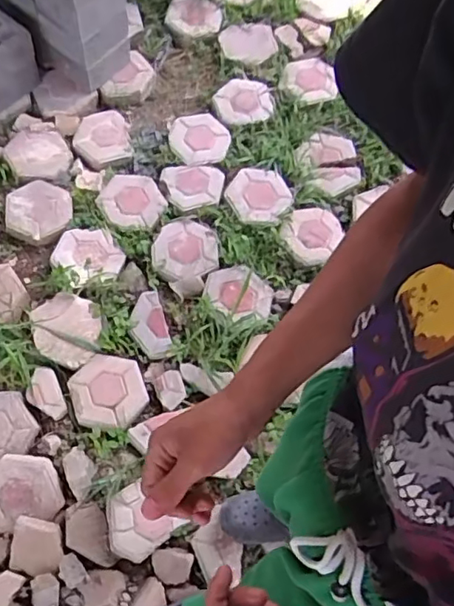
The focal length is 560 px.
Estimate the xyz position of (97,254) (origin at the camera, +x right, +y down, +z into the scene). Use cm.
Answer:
(-38.1, -13.8, 160.3)

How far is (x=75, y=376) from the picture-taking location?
4.791 ft

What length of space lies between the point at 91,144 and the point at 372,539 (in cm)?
160.4

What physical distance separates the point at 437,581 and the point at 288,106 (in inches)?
71.74

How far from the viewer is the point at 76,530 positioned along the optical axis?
1.29 meters

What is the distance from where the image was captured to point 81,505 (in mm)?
1309

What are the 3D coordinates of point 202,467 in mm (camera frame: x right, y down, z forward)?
(-20, 131, 437)

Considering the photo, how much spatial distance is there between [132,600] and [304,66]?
174.3 centimetres

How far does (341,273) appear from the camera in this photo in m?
0.48

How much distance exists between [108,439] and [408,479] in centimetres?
114.7

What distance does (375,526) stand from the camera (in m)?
0.43

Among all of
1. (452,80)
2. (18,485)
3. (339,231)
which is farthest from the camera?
(339,231)

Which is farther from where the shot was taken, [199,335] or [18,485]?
[199,335]

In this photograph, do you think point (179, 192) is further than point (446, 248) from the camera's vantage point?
Yes

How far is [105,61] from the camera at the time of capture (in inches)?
72.42

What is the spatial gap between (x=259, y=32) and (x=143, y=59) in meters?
0.42

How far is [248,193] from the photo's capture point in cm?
180.3

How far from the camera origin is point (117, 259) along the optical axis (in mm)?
1620

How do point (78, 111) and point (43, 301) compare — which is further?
point (78, 111)

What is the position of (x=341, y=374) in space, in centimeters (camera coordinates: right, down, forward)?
(10.3, 6.7, 53.2)

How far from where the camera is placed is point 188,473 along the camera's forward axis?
1.429 feet

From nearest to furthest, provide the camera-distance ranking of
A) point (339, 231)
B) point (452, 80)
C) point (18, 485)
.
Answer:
point (452, 80) < point (18, 485) < point (339, 231)

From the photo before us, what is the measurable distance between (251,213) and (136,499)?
924 millimetres
